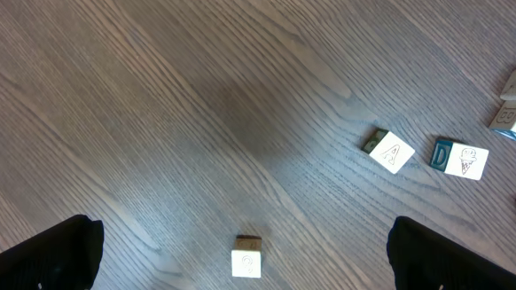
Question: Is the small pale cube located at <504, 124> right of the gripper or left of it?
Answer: Right.

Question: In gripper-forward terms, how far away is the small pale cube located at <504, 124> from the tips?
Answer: Approximately 17.1 cm.

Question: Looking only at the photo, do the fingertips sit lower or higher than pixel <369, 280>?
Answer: Higher.

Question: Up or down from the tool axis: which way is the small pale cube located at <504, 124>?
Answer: Down.

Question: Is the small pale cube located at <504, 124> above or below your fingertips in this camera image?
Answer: Above.

